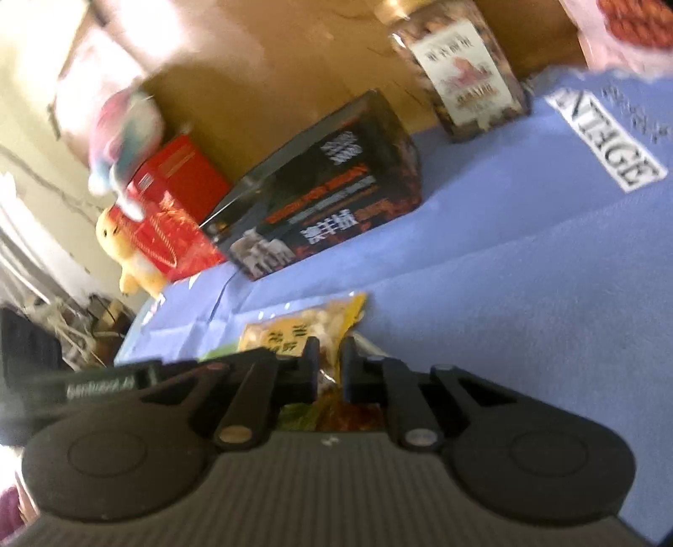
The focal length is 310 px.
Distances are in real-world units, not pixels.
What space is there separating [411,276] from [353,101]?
8.78 inches

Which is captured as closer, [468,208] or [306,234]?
[468,208]

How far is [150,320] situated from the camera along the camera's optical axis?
0.515 meters

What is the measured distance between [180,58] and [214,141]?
0.524ft

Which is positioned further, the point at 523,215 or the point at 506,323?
the point at 523,215

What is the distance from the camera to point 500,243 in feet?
0.499

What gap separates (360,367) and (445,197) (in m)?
0.172

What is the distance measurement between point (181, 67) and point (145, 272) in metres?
0.411

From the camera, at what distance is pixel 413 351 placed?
14.8 cm

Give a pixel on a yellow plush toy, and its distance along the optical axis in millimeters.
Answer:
(125, 248), 540 millimeters

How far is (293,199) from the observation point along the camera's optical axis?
0.871 feet

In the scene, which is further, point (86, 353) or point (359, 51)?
point (86, 353)

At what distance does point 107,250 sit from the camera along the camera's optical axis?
0.544 m

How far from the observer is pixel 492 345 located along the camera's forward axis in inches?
4.77

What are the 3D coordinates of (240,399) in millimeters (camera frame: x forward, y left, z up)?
(66, 20, -30)

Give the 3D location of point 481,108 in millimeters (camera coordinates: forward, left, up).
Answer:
(246, -147, 154)

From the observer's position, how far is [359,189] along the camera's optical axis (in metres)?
0.245

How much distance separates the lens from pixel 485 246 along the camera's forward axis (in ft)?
0.523
